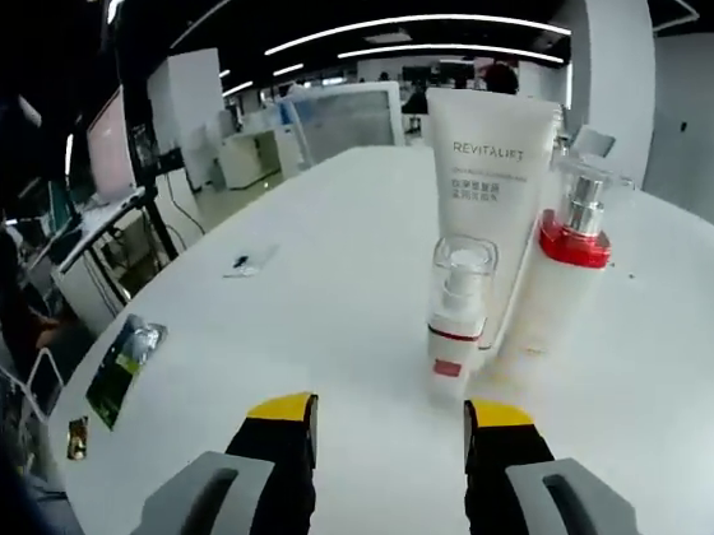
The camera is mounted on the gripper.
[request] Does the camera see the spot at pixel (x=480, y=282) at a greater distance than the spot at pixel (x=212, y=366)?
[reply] no
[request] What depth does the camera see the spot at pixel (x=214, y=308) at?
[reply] about 28.9 centimetres
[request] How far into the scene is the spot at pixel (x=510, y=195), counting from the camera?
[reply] about 10.3 centimetres
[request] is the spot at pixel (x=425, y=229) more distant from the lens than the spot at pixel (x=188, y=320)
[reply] yes
